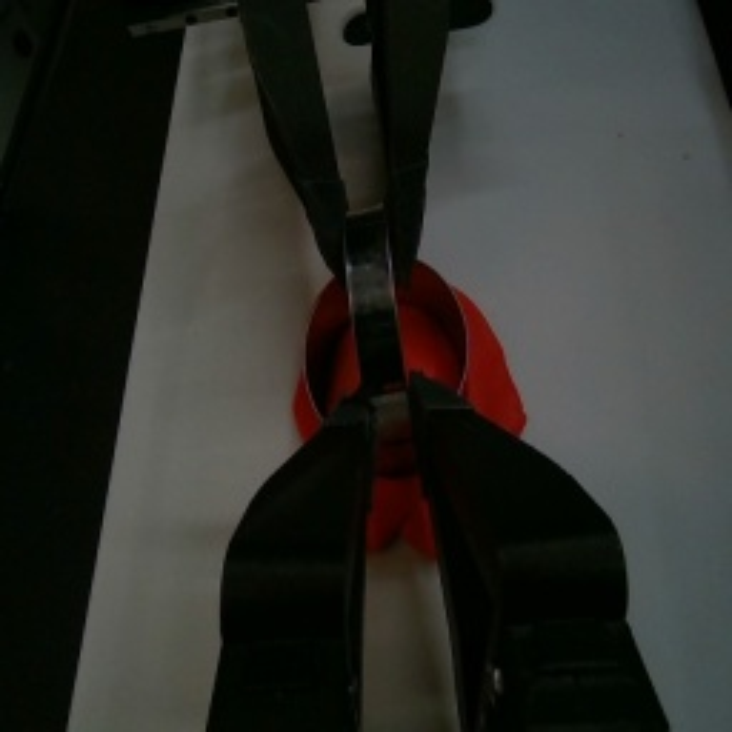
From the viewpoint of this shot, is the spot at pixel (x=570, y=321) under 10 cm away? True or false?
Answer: False
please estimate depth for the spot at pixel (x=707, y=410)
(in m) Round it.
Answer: 0.16 m, roughly.
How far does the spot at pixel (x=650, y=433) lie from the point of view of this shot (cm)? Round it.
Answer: Its depth is about 16 cm.
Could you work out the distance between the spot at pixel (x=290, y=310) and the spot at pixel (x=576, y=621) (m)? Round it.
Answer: 0.15 m
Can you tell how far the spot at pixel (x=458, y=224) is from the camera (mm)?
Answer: 195 mm or so.
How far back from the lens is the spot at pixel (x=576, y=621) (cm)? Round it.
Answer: I'd estimate 7 cm.
